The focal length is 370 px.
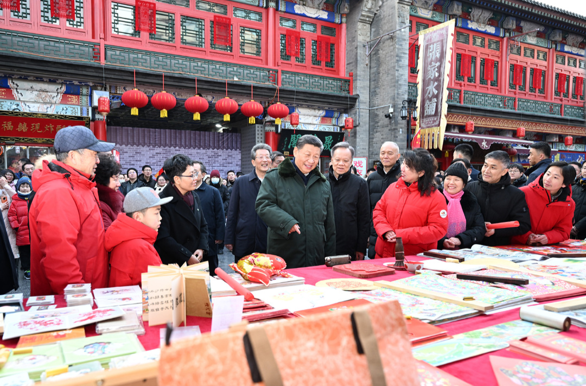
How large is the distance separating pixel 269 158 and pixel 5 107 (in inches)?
246

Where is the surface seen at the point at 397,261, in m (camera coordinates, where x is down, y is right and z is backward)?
(0.44, 0.68, -2.42)

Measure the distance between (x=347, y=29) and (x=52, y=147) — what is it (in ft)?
27.2

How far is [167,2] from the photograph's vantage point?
8.73 meters

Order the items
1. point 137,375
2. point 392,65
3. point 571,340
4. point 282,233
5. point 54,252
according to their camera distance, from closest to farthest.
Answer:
point 137,375, point 571,340, point 54,252, point 282,233, point 392,65

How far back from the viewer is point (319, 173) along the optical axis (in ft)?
10.1

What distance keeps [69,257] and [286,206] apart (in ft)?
4.90

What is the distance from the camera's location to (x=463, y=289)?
1.82 metres

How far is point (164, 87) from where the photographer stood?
858 centimetres

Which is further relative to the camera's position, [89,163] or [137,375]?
[89,163]

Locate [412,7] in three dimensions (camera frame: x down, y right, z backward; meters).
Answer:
(-5.48, 3.55, -11.09)

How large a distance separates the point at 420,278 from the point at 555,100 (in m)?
15.9

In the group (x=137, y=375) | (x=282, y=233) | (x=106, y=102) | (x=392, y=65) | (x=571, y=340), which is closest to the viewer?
(x=137, y=375)

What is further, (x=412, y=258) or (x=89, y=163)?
(x=412, y=258)

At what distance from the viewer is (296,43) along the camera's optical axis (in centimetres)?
1008

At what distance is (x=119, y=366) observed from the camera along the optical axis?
103 centimetres

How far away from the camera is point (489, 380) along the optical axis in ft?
3.43

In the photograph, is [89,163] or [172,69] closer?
[89,163]

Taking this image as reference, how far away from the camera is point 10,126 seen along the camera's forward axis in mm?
7352

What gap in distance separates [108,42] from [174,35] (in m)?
1.50

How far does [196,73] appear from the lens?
8.85 meters

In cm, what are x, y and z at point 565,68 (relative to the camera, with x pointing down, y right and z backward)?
(-474, 1041, -1428)

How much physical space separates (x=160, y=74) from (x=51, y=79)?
209cm
